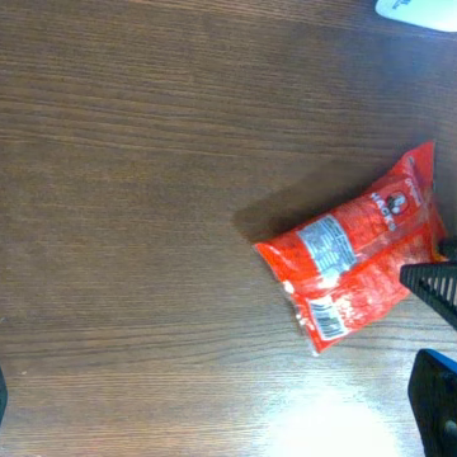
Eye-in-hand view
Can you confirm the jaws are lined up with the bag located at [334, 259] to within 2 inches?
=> No
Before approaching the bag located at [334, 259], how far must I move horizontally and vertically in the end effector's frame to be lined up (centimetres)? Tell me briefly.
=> Move 9.2 centimetres to the right and 8.4 centimetres down.
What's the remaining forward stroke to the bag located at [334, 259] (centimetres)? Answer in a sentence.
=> Only counting the approach direction, the bag located at [334, 259] is forward of the fingertip plane by 19.7 centimetres.
